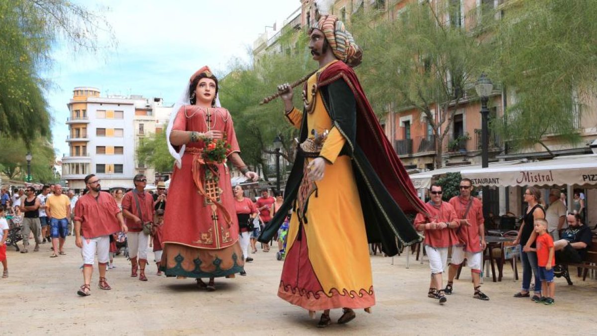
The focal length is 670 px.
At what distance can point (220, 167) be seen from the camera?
9.56 meters

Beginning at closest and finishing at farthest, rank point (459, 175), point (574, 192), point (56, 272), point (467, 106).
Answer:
point (56, 272), point (459, 175), point (574, 192), point (467, 106)

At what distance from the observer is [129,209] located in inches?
432

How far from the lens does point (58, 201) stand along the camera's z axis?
1694cm

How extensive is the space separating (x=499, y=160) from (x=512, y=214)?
1101cm

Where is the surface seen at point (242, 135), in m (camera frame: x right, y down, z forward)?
(-3.28, -1.89, 39.47)

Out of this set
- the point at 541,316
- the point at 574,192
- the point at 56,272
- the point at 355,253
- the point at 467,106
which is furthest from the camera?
the point at 467,106

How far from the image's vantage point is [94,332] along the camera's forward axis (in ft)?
21.0

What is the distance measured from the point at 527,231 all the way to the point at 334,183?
4.03 m

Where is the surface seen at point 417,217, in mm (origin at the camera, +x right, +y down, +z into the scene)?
(1575, 654, 8945)

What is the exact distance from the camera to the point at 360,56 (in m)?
7.09

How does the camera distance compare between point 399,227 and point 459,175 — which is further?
point 459,175

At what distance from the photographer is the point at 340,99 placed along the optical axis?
256 inches

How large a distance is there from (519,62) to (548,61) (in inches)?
50.5

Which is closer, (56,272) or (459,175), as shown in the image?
(56,272)

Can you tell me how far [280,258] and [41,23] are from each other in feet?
22.9

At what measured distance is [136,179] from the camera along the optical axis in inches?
432

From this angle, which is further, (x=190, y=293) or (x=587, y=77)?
(x=587, y=77)

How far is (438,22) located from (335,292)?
67.3 ft

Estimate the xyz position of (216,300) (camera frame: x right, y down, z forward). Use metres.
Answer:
(-1.02, 1.65, 8.38)

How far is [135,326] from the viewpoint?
6.68m

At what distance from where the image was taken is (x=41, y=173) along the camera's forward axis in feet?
197

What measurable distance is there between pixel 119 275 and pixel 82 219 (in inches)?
103
